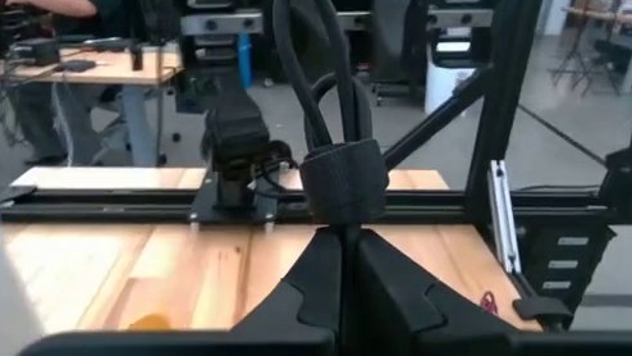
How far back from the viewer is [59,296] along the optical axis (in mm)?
473

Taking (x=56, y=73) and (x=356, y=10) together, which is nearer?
(x=356, y=10)

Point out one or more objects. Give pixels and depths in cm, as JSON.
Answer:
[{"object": "strap", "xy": [343, 217], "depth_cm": 10.0}]

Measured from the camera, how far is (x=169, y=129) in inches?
111.03

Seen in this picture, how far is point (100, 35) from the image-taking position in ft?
7.00

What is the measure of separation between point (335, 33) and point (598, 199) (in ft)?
2.38

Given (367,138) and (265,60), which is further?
(265,60)

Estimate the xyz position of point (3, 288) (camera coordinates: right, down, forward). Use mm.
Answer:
(-127, 45, 165)

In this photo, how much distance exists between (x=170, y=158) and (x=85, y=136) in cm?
47.0

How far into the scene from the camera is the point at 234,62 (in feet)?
0.80

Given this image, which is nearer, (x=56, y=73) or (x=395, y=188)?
(x=395, y=188)

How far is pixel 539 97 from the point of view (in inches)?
167.23

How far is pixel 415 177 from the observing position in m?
0.76

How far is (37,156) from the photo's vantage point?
7.762ft

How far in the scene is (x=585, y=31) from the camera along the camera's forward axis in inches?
173.76

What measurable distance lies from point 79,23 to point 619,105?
15.439 feet

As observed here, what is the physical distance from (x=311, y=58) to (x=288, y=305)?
14.1 centimetres

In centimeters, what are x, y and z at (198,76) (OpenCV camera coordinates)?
(-6.9, -6.0, 24.4)
